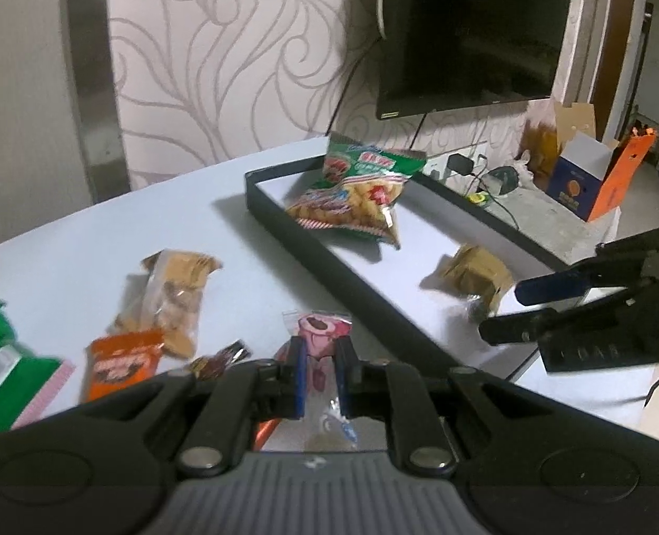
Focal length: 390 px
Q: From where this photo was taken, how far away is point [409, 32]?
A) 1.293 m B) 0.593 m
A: B
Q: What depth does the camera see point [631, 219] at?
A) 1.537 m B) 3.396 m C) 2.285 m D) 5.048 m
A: C
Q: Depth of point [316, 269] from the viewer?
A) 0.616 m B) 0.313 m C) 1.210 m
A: B
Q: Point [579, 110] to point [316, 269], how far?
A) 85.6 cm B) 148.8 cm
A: B
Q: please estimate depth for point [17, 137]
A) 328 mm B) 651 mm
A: A
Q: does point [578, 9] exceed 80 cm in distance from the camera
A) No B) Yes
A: B
